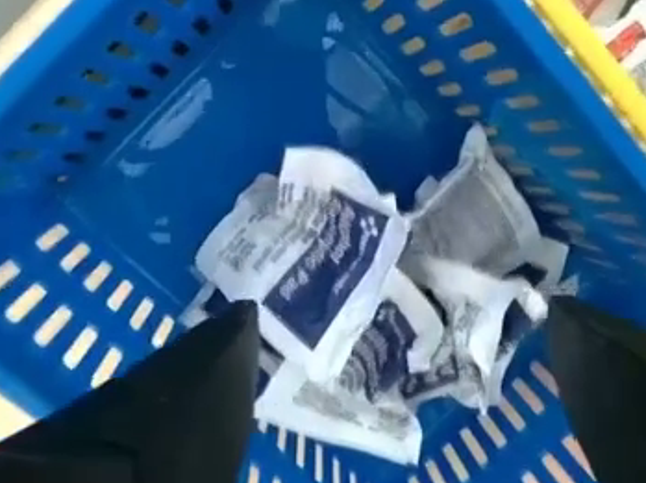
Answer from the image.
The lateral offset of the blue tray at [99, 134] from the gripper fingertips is 6.6 centimetres left.
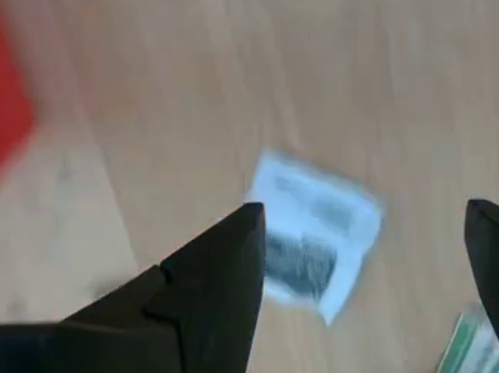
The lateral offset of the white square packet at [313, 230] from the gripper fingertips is 1.2 centimetres left.
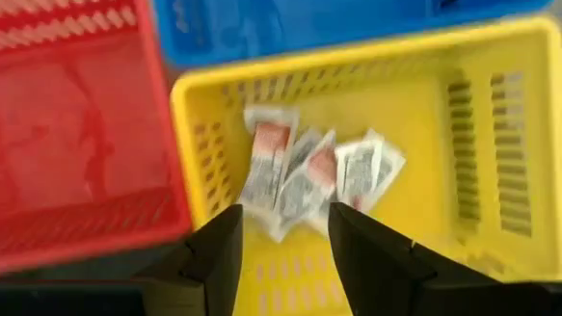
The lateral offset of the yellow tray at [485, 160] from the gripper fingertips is 10.5 centimetres right.
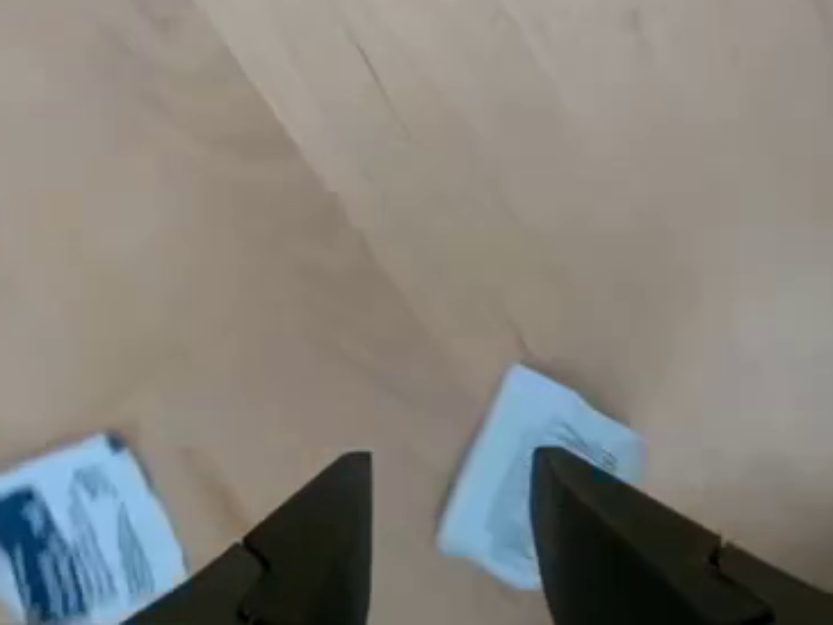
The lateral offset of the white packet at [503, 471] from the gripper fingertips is 1.8 centimetres right.
